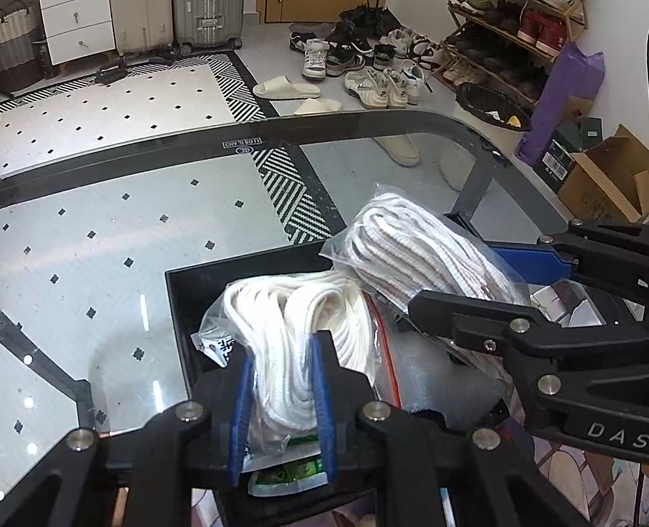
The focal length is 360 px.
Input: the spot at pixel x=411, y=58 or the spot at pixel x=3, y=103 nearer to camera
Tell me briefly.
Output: The spot at pixel x=3, y=103, by the look of it.
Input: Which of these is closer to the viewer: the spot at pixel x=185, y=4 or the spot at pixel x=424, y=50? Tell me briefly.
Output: The spot at pixel x=185, y=4 is closer.
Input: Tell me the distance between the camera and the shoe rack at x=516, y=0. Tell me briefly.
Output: Close to 113.9 centimetres.
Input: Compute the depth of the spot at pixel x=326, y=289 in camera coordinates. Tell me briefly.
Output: 13.7 centimetres.
